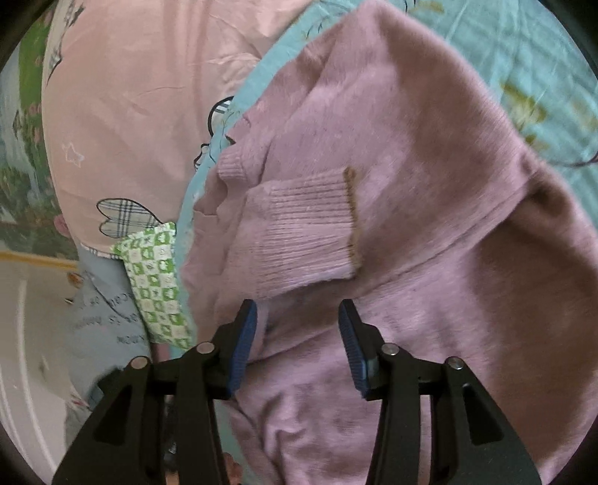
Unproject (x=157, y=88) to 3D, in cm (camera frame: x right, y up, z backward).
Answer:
(-19.3, 21.9, -21.4)

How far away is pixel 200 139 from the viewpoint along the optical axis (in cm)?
31.9

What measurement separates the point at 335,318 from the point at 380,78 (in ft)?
0.51

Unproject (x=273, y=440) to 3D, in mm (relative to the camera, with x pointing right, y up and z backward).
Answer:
(-31, -228, -203)

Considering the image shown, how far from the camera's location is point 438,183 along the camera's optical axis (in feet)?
0.31

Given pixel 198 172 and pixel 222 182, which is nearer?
pixel 222 182

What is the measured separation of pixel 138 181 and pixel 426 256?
45.8 cm

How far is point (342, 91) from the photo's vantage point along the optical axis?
12.8cm

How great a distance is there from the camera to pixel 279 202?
0.517ft

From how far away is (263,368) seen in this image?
7.83 inches

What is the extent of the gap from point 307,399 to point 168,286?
1.588 ft

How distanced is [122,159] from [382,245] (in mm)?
412

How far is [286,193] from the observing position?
0.510ft

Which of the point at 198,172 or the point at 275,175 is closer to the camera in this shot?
the point at 275,175

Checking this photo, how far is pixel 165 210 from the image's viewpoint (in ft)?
1.51

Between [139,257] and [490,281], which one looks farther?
[139,257]

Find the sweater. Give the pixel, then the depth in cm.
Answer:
(429, 231), 9.6 cm

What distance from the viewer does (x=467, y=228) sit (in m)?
0.08
